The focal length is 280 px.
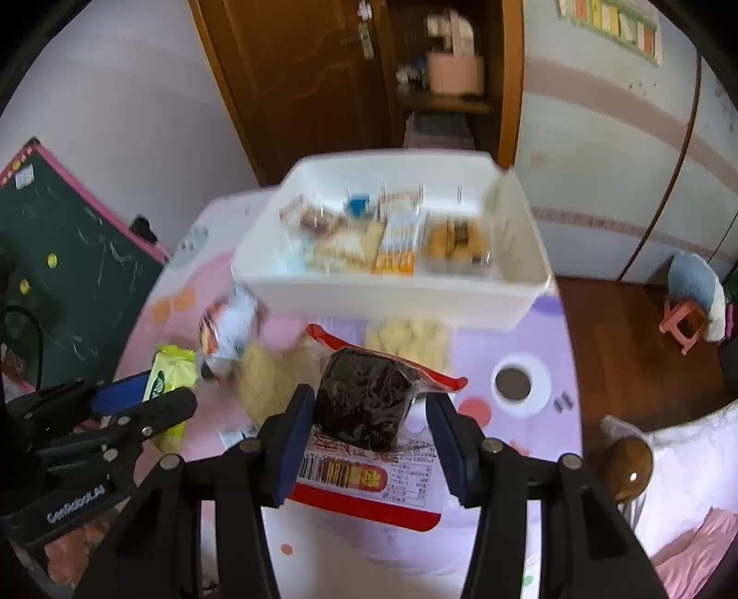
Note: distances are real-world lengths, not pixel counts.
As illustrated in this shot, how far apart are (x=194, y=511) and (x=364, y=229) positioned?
34.9 cm

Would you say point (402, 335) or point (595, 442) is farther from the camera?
point (595, 442)

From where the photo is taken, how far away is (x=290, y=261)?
361mm

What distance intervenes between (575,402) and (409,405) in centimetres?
23.5

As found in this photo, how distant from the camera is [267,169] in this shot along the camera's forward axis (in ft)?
4.79

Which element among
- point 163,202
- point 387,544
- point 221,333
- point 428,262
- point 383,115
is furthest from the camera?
point 383,115

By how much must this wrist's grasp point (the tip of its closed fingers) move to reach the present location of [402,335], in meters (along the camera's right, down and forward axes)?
(0.030, -0.019, 0.141)

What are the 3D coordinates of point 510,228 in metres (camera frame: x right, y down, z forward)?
(0.174, -0.110, 0.308)

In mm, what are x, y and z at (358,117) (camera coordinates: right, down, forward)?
(-63, -1007, 1161)

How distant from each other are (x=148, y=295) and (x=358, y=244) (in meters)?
0.63

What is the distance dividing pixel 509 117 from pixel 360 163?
21.07 inches

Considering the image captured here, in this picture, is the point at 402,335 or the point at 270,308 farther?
the point at 270,308

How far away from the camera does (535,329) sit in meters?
0.27

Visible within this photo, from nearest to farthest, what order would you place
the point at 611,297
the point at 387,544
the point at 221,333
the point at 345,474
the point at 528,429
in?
the point at 345,474 → the point at 387,544 → the point at 528,429 → the point at 221,333 → the point at 611,297

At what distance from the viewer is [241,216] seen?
0.48 m

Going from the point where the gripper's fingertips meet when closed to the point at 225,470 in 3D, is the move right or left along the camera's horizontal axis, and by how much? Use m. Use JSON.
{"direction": "left", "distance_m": 0.041}

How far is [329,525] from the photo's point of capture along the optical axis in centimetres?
20.1

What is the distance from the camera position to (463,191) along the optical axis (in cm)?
38.0

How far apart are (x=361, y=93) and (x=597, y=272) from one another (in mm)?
1406

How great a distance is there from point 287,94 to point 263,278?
1.39 metres

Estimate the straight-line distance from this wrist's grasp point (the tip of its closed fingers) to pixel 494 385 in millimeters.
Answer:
173

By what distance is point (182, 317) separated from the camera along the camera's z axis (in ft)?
1.20

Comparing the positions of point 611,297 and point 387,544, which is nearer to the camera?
point 387,544

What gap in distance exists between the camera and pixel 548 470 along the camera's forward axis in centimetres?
6.2

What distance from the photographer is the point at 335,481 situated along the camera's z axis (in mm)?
104

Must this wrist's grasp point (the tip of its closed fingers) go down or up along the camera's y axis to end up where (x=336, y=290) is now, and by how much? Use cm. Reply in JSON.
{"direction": "up", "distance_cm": 6.0}

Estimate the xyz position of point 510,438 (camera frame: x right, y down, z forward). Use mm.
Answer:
(129, 112, 220)
